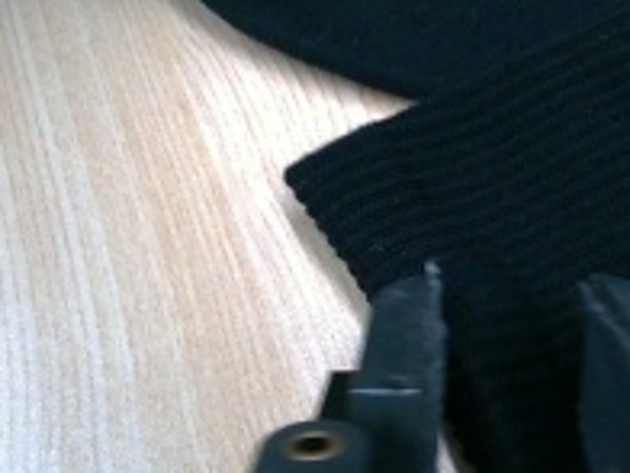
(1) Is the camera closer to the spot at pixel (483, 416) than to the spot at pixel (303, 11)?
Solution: yes
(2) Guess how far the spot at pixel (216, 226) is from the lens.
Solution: Approximately 13.7 cm.
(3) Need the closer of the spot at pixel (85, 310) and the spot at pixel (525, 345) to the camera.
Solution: The spot at pixel (525, 345).
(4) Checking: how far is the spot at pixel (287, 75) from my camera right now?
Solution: Maybe 15.3 cm.
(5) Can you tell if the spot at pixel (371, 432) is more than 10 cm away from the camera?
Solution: no
